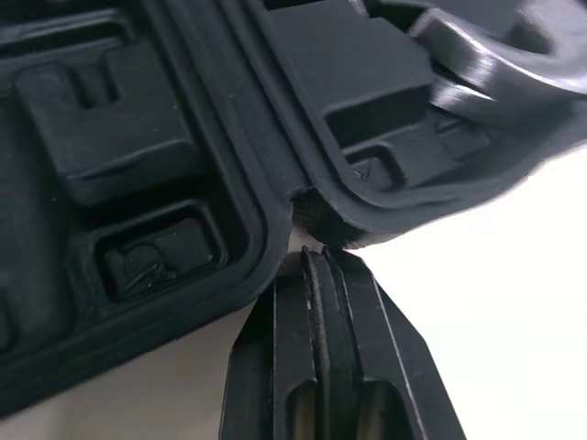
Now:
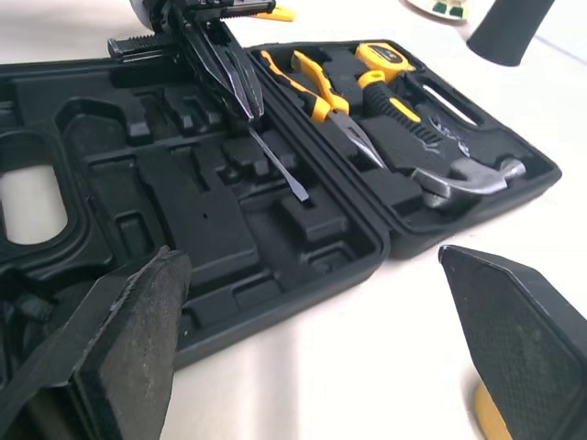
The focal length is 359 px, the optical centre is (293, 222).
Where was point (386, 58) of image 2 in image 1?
out of view
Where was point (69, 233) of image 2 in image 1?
out of view
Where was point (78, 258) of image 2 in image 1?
out of view
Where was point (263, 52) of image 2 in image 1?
out of view
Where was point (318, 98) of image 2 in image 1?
out of view
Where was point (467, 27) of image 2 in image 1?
out of view
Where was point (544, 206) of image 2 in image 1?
out of view
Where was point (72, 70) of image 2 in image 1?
out of view
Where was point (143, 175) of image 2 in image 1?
out of view
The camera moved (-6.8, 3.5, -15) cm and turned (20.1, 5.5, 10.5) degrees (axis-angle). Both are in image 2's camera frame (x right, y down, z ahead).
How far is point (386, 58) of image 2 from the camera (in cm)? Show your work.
In image 1: out of view, so can't triangulate
Estimated depth ≈ 34.2 cm
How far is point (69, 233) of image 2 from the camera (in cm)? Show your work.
In image 1: out of view, so can't triangulate
Estimated depth ≈ 16.5 cm
